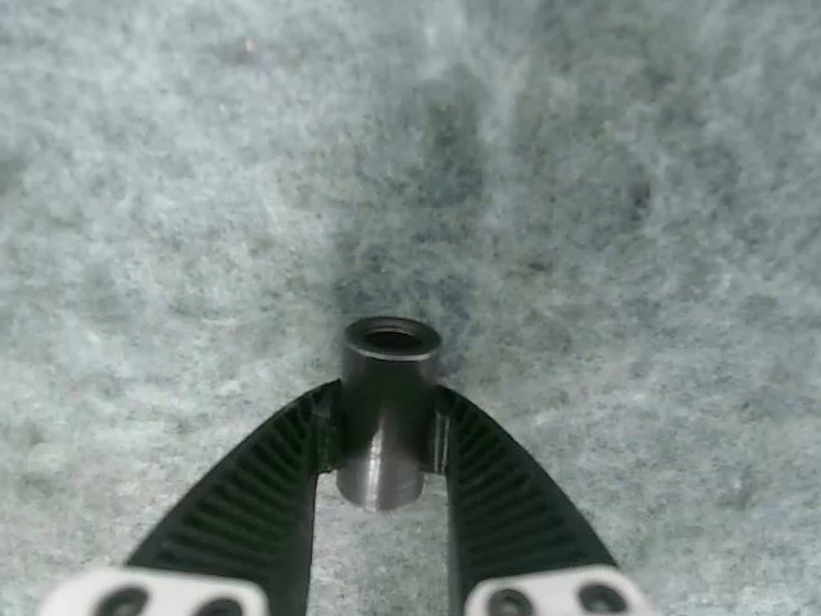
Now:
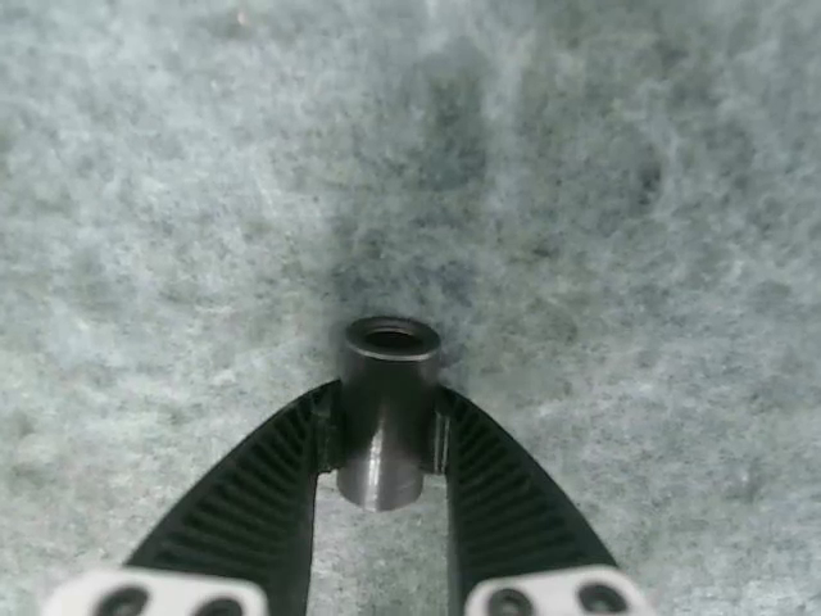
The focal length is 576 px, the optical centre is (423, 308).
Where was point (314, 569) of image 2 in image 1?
[316, 574]
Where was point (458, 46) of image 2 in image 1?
[455, 72]
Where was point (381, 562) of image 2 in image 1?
[382, 569]
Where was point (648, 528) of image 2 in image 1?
[643, 534]
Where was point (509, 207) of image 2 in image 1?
[506, 223]
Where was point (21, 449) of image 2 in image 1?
[30, 458]
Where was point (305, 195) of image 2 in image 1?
[309, 212]
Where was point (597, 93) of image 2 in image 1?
[588, 115]
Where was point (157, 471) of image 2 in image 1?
[163, 480]
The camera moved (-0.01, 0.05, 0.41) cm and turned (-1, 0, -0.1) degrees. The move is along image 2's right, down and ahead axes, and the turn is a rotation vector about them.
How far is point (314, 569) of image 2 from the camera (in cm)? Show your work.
Match in image 1: (316, 574)
Lens distortion: small
Corrected for the turn = (316, 574) rotated by (1, 0, 0.1) degrees = (316, 562)
Parallax in y = 562 - 569 = -7 px, too small to triangulate
Depth ~ 15.1 cm
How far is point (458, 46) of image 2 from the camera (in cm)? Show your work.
Match in image 1: (455, 72)
Lens distortion: small
Corrected for the turn = (455, 72) rotated by (1, 0, 0.1) degrees = (456, 60)
Parallax in y = 60 - 46 = 14 px
Pixels from centre = 60 - 308 = -248 px
Depth = (focal length * move down - pixels from centre * move ahead) / parallax = (576 * 0.05 - (-248) * 0.41) / 14 = (28.8 - (-101.68)) / 14 = 130.48 / 14 = 9.3 cm
